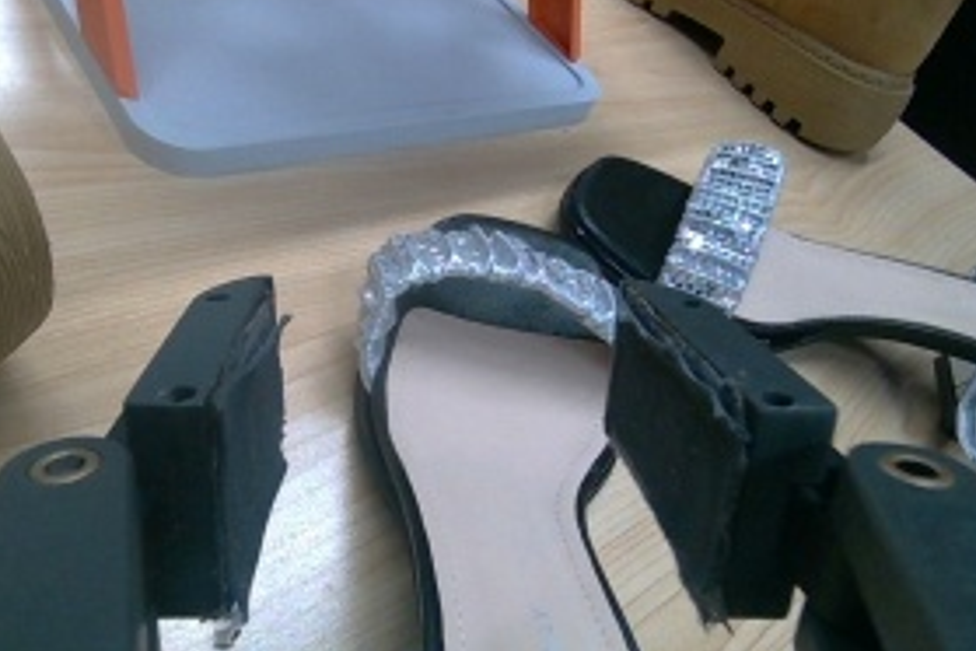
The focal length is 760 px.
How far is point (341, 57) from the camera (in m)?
0.331
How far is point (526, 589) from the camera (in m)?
0.166
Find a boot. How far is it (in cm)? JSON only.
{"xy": [823, 5], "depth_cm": 42.1}
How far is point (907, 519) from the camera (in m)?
0.064
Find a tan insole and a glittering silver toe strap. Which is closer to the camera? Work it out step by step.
Tan insole: pixel (494, 390), depth ≈ 23.2 cm
Glittering silver toe strap: pixel (736, 194), depth ≈ 29.6 cm
Comparison: 23.2 < 29.6
Closer: tan insole
